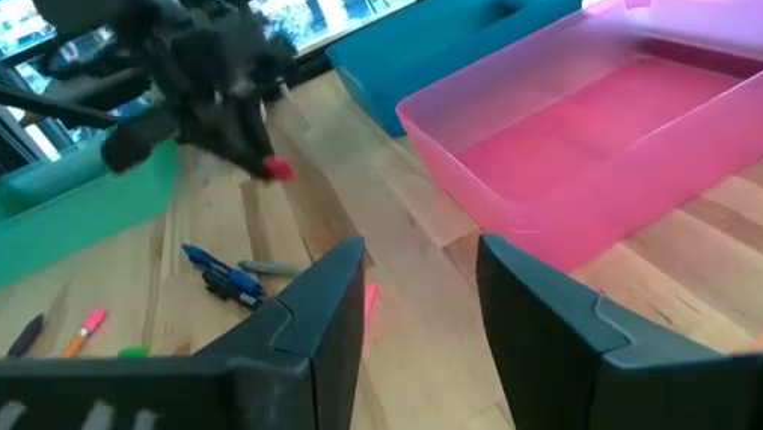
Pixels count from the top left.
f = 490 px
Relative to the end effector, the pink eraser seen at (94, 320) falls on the left.
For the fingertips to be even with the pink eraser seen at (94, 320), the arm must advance 0.24 m.
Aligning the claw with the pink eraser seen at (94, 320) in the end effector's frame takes 0.25 m to the left and 0.20 m down.
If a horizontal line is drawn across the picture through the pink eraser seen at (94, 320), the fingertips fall above it.
